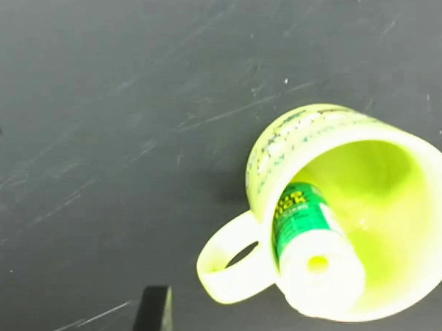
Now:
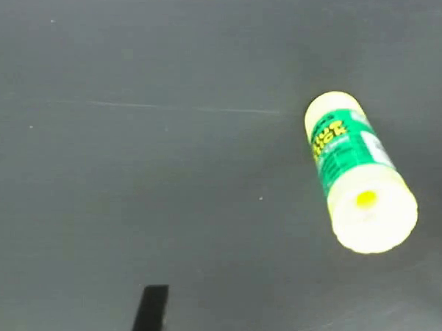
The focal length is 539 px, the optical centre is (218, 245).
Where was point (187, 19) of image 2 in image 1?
out of view
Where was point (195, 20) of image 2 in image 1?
out of view
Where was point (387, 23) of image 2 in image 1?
out of view
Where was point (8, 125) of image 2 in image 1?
out of view
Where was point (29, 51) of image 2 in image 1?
out of view
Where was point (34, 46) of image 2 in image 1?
out of view
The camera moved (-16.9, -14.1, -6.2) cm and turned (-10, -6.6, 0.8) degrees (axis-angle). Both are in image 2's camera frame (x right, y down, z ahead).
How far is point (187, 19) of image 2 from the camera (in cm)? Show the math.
In image 1: out of view, so can't triangulate
Depth ≈ 27.4 cm
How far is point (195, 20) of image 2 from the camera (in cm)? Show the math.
In image 1: out of view, so can't triangulate
Depth ≈ 27.4 cm
